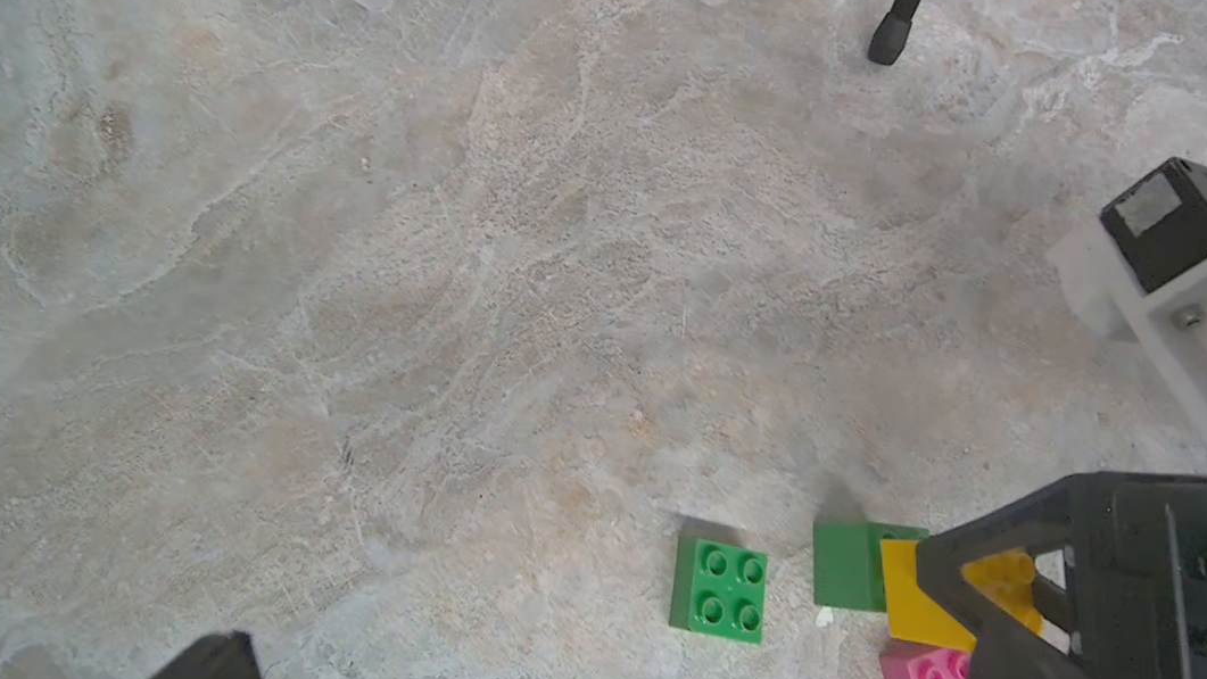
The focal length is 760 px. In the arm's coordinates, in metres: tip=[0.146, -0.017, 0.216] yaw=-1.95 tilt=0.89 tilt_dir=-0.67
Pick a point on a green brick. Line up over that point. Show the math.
Green brick: pixel (718, 603)
Where the gripper would land: (427, 588)
Error right in the picture ≈ 0.108 m
Error up in the picture ≈ -0.006 m
Picture right, in the arm's axes = (cos(yaw), sin(yaw)) = (cos(-1.95), sin(-1.95)) = (-0.370, -0.929)
Picture up, in the arm's axes = (-sin(yaw), cos(yaw)) = (0.929, -0.370)
Move = error right × picture right + error up × picture up = 0.108 × (-0.370, -0.929) + (-0.006) × (0.929, -0.370) = (-0.046, -0.098) m
Target = tip + move = (0.146, -0.017) + (-0.046, -0.098) = (0.100, -0.115) m
Distance to move = √((-0.046)² + (-0.098)²) = 0.108 m
Lined up already (within 0.02 m)? 0.108 ≥ 0.02, so no
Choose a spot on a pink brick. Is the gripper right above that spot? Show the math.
Pink brick: pixel (923, 673)
Where the gripper would land: (427, 588)
Error right in the picture ≈ 0.196 m
Error up in the picture ≈ -0.034 m
Picture right, in the arm's axes = (cos(yaw), sin(yaw)) = (cos(-1.95), sin(-1.95)) = (-0.370, -0.929)
Picture up, in the arm's axes = (-sin(yaw), cos(yaw)) = (0.929, -0.370)
Move = error right × picture right + error up × picture up = 0.196 × (-0.370, -0.929) + (-0.034) × (0.929, -0.370) = (-0.104, -0.170) m
Target = tip + move = (0.146, -0.017) + (-0.104, -0.170) = (0.042, -0.187) m
Distance to move = √((-0.104)² + (-0.170)²) = 0.199 m
Lined up (within 0.02 m)? 0.199 ≥ 0.02, so no
